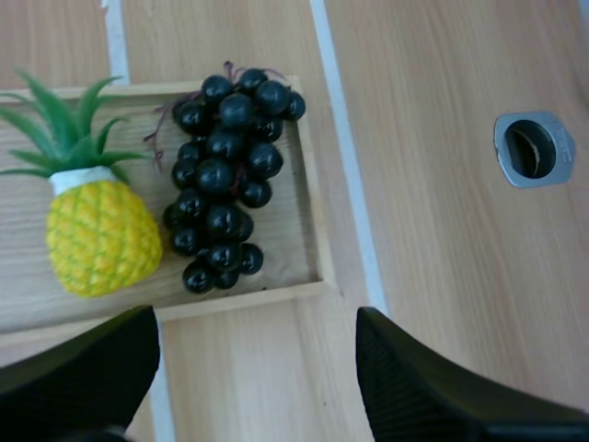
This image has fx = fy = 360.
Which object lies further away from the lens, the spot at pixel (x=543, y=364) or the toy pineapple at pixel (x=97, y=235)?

The spot at pixel (x=543, y=364)

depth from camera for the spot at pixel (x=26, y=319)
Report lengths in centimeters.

22.2 cm

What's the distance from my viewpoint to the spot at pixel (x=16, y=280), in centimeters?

22.4 cm

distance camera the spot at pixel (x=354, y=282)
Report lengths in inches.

10.7 in

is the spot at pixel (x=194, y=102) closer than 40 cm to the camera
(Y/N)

Y

